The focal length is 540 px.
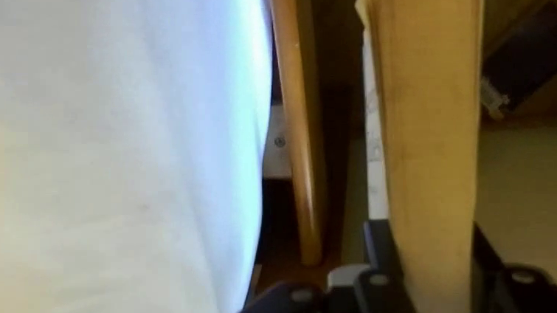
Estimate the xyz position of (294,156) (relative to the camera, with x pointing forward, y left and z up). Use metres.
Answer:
(0.457, -0.014, -0.001)

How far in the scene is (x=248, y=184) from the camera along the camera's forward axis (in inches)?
14.70

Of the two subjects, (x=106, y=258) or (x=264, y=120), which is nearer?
(x=106, y=258)

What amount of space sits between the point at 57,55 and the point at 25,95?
18 mm

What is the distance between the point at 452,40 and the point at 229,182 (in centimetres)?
21.0

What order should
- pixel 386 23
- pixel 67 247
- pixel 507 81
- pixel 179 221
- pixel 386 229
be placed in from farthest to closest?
pixel 507 81 → pixel 179 221 → pixel 67 247 → pixel 386 229 → pixel 386 23

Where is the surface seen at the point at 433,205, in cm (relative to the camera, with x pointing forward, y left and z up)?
(13.7, -4.0, -1.3)

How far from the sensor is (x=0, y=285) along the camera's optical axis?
0.221 meters

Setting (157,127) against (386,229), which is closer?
(386,229)

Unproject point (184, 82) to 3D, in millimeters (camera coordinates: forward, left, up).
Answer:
(256, 43, 34)

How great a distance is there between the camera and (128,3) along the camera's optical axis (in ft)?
0.721

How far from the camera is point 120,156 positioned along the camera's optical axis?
228mm

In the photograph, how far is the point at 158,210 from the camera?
24.5cm

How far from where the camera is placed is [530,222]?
716mm

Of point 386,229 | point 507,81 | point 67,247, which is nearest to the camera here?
point 386,229

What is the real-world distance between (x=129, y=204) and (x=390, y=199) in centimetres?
13.3

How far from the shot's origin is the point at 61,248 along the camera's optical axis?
0.224 metres

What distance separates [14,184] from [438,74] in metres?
0.162

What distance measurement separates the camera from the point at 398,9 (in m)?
0.126

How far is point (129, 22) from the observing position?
22.2 cm

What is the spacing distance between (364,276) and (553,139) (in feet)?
2.993

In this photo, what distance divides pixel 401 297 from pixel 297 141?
0.335 m

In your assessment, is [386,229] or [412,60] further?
[386,229]
